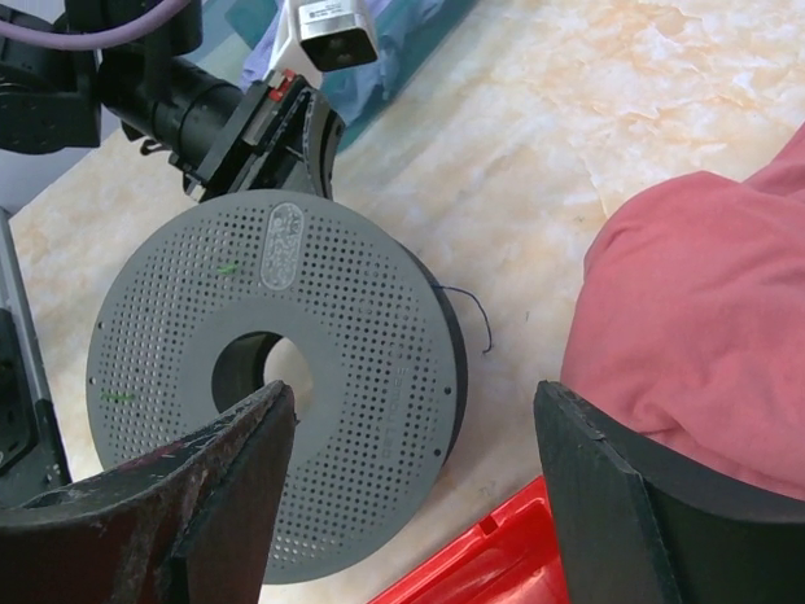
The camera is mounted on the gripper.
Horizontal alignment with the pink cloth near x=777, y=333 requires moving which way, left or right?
Right.

